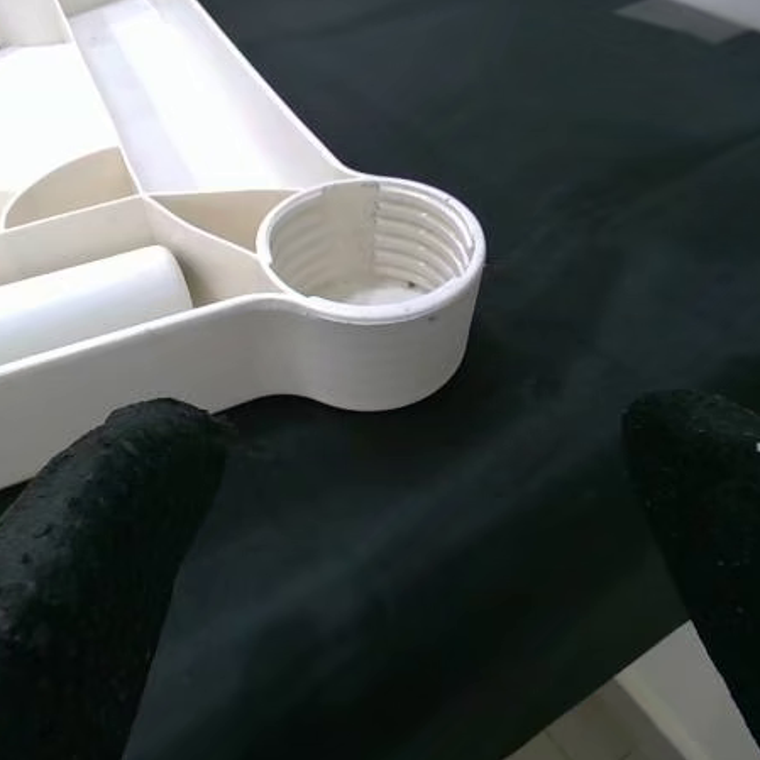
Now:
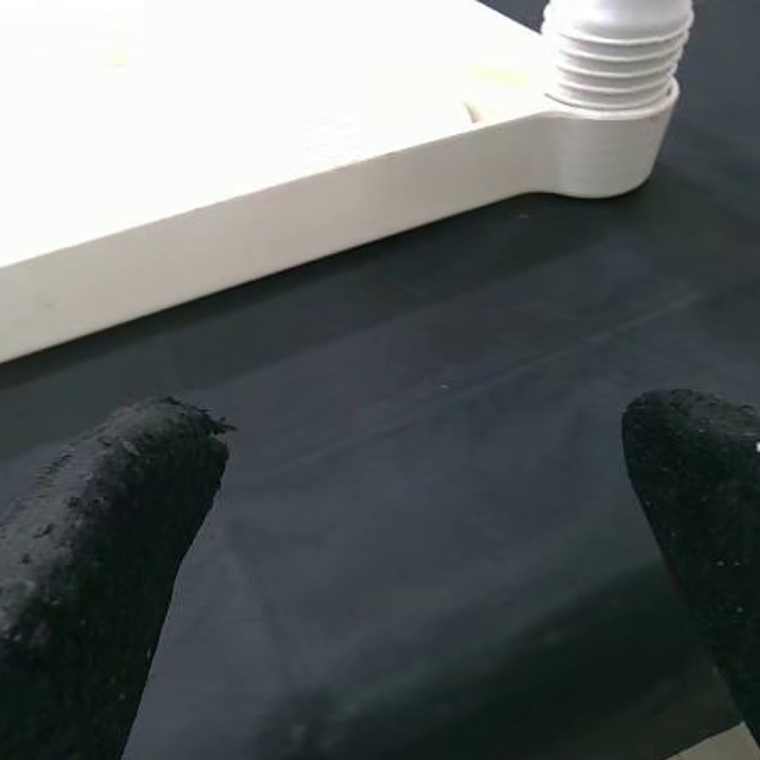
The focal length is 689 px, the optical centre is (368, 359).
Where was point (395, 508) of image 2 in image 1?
hidden
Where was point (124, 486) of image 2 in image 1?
on the gripper
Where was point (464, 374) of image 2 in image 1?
hidden
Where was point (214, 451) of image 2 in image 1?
on the gripper
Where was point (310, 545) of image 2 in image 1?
out of view
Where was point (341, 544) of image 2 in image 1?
out of view
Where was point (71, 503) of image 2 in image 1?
on the gripper
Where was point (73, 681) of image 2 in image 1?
on the gripper
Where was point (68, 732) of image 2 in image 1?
on the gripper
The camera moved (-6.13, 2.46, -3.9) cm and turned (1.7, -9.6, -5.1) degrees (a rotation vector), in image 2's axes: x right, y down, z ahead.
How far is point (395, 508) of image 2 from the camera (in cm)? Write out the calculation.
Same point in image 1: hidden, so can't triangulate
Depth by eye: about 20.2 cm
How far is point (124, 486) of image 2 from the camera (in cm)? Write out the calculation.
Same point in image 1: it moves with the camera, so can't triangulate
Depth by eye: about 7.2 cm
